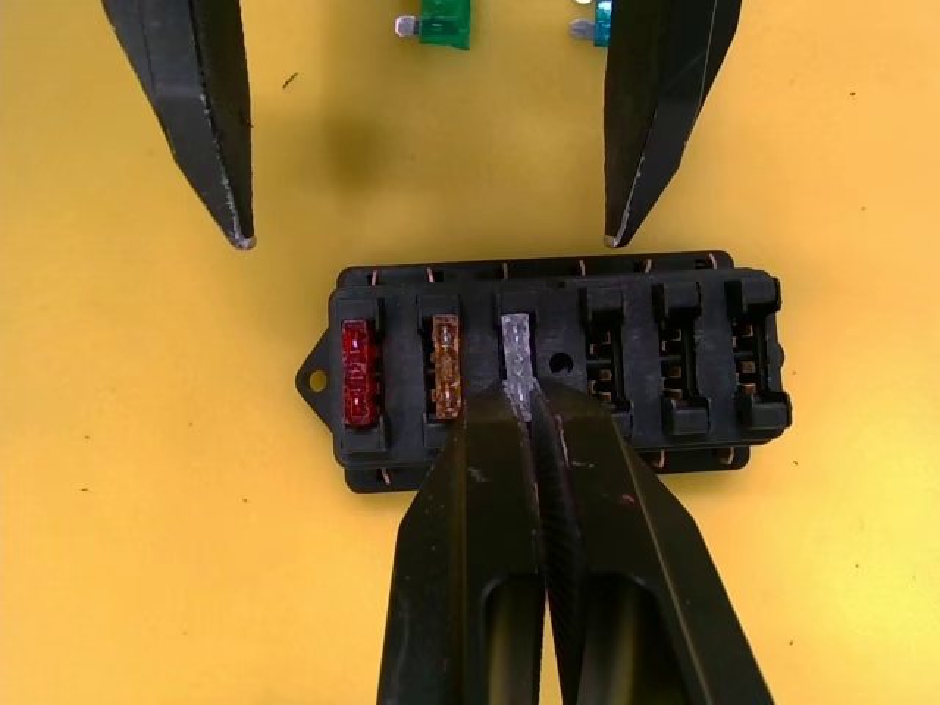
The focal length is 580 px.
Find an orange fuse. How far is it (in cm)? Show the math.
Location: (445, 367)
Opposite edges: (445, 315), (445, 420)
Size in the image = 420 − 315 = 105 px
Physical size ≈ 2.1 cm
Distance from the camera = focal length × physical size / size in the image = 580 × 2.1 / 105 = 11.6 cm
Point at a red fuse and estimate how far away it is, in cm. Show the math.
Location: (360, 370)
Opposite edges: (359, 320), (362, 428)
Size in the image = √((362 − 359)² + (428 − 320)²) = 108 px
Physical size ≈ 2.0 cm
Distance from the camera = focal length × physical size / size in the image = 580 × 2.0 / 108 = 10.7 cm
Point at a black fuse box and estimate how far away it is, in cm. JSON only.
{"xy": [692, 367], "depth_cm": 11.5}
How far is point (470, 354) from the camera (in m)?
0.115
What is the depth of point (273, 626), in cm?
13.2
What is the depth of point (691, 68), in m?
0.092
